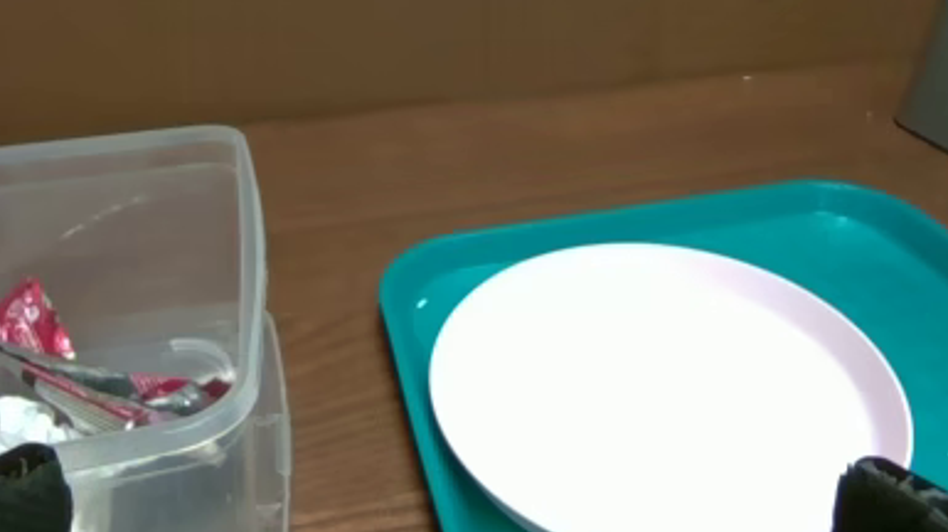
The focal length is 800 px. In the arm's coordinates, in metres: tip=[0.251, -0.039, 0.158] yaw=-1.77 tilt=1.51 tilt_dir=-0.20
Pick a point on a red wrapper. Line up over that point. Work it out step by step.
Red wrapper: pixel (18, 323)
Spot straight below the gripper: below the image
Gap right in the image ≈ -0.180 m
Gap up in the image ≈ 0.194 m
Image right, in the arm's axes = (cos(yaw), sin(yaw)) = (cos(-1.77), sin(-1.77)) = (-0.198, -0.980)
Image up, in the arm's axes = (-sin(yaw), cos(yaw)) = (0.980, -0.198)
Move = gap right × image right + gap up × image up = -0.180 × (-0.198, -0.980) + 0.194 × (0.980, -0.198) = (0.226, 0.138) m
Target = tip + move = (0.251, -0.039) + (0.226, 0.138) = (0.477, 0.099) m
Length of the move = √(0.226² + 0.138²) = 0.265 m
Lined up before moving (within 0.02 m)? 0.265 ≥ 0.02, so no
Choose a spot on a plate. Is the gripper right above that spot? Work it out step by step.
Plate: pixel (663, 397)
Spot straight below the gripper: below the image
Gap right in the image ≈ 0.088 m
Gap up in the image ≈ 0.187 m
Image right, in the arm's axes = (cos(yaw), sin(yaw)) = (cos(-1.77), sin(-1.77)) = (-0.198, -0.980)
Image up, in the arm's axes = (-sin(yaw), cos(yaw)) = (0.980, -0.198)
Move = gap right × image right + gap up × image up = 0.088 × (-0.198, -0.980) + 0.187 × (0.980, -0.198) = (0.166, -0.123) m
Target = tip + move = (0.251, -0.039) + (0.166, -0.123) = (0.417, -0.162) m
Length of the move = √(0.166² + (-0.123)²) = 0.207 m
Lined up (within 0.02 m)? 0.207 ≥ 0.02, so no
